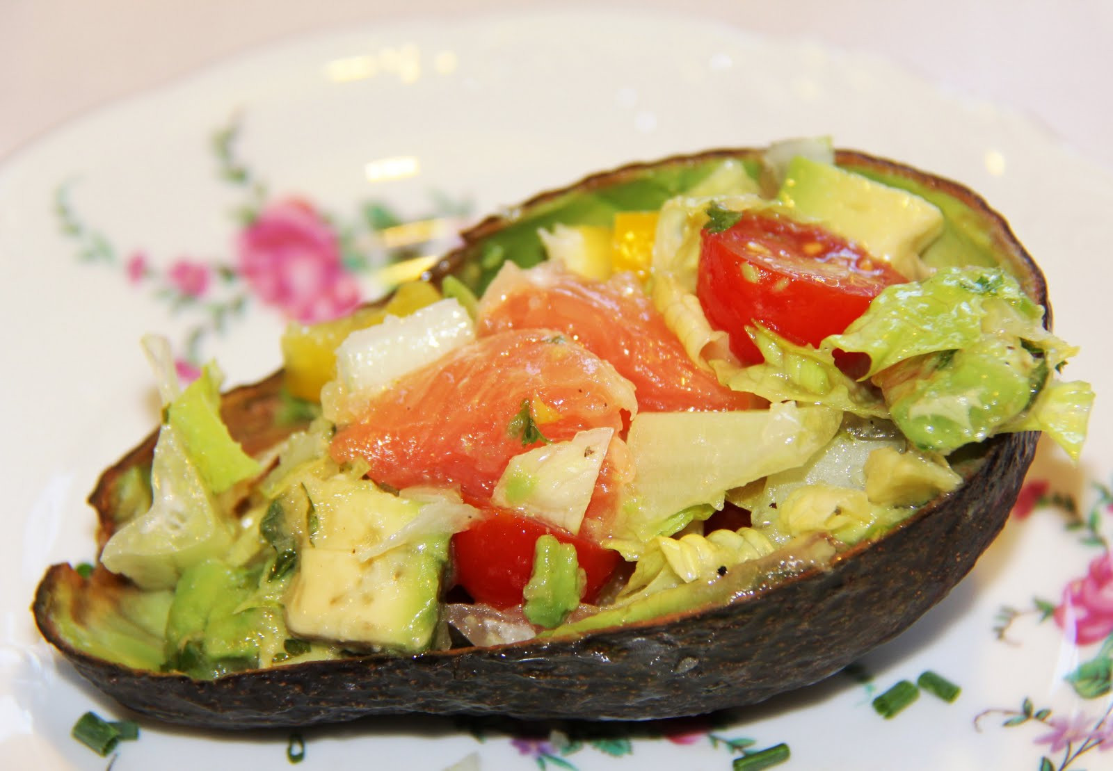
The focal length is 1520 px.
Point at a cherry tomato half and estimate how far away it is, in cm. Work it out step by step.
Position in the image: (785, 281)
Edges: (698, 278), (905, 281)
Apparent size = √((905 - 698)² + (281 - 278)²) = 207 px
Physical size ≈ 2.3 cm
Distance from the camera = focal length × physical size / apparent size = 1520 × 2.3 / 207 = 16.9 cm
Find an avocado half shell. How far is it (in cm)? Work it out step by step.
Position in the image: (618, 655)
Edges: (88, 678), (1031, 437)
Apparent size = √((1031 - 88)² + (678 - 437)²) = 973 px
Physical size ≈ 10.6 cm
Distance from the camera = focal length × physical size / apparent size = 1520 × 10.6 / 973 = 16.6 cm
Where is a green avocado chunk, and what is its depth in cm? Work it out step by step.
Position in the image: (864, 211)
Edges: (787, 175), (929, 242)
Apparent size = √((929 - 787)² + (242 - 175)²) = 157 px
Physical size ≈ 1.9 cm
Distance from the camera = focal length × physical size / apparent size = 1520 × 1.9 / 157 = 18.4 cm
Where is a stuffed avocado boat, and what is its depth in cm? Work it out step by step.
Position in the image: (587, 461)
Edges: (42, 624), (1046, 320)
Apparent size = √((1046 - 42)² + (624 - 320)²) = 1049 px
Physical size ≈ 11.6 cm
Distance from the camera = focal length × physical size / apparent size = 1520 × 11.6 / 1049 = 16.8 cm
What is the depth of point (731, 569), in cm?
15.7
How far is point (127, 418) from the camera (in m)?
0.208
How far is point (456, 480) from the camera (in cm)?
16.8
